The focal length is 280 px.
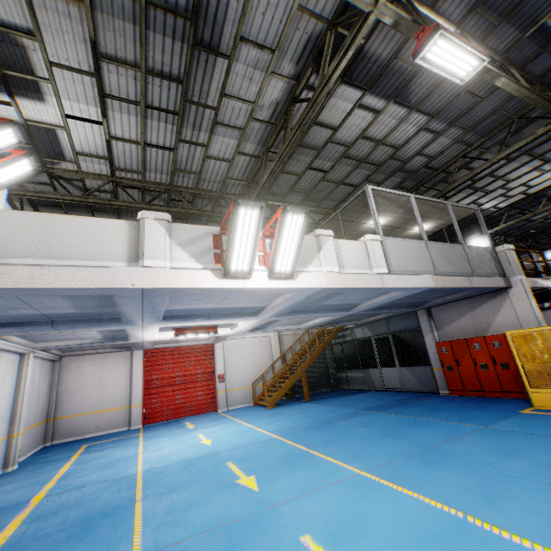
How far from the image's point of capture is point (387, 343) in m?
19.9

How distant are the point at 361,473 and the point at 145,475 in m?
5.16

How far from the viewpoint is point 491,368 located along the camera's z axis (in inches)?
407

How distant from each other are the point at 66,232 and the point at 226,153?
237 inches

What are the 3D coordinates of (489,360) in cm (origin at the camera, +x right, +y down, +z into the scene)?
(808, 320, 1040)

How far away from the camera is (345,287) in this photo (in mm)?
6980

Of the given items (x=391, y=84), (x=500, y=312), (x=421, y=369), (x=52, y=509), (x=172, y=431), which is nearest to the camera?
(x=52, y=509)

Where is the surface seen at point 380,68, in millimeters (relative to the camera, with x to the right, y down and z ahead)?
(2768, -5434, 7230)

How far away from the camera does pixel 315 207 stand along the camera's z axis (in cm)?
1331

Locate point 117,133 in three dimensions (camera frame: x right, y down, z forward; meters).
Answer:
(-4.64, -4.19, 8.09)

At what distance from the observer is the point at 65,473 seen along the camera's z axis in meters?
7.75

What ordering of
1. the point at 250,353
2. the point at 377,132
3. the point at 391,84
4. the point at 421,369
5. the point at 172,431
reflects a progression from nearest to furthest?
the point at 391,84 < the point at 377,132 < the point at 172,431 < the point at 421,369 < the point at 250,353

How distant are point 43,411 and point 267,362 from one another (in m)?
11.2

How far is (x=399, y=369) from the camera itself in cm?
1459

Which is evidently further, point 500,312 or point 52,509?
point 500,312

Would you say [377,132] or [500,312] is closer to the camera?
[377,132]

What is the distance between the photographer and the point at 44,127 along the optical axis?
7.64m

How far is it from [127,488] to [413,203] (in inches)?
444

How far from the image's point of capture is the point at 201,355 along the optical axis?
16297 mm

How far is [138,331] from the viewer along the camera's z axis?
919 cm

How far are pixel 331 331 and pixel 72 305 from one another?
15.5 m

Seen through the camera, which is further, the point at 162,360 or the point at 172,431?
the point at 162,360

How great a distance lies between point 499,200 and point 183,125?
16.7 meters
